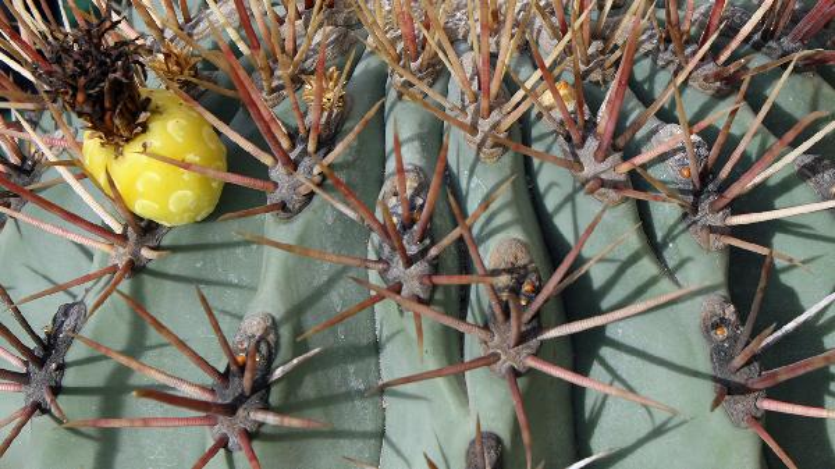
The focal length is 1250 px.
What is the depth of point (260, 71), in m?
0.260
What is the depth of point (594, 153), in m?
0.243
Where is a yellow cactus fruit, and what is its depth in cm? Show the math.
Location: (157, 176)
Opposite edges: (84, 152), (224, 170)
Size in pixels = sqrt((224 - 84)**2 + (170 - 152)**2) = 141 px
Physical size ~ 2.7 cm
Depth = focal length * physical size / size in pixels = 1250 * 2.7 / 141 = 23.9 cm
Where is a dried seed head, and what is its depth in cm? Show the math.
Location: (98, 80)
Opposite edges: (61, 31), (134, 135)
Size in pixels = sqrt((134 - 61)**2 + (135 - 31)**2) = 127 px
Physical size ~ 2.3 cm
Depth = focal length * physical size / size in pixels = 1250 * 2.3 / 127 = 22.6 cm
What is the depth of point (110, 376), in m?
0.259
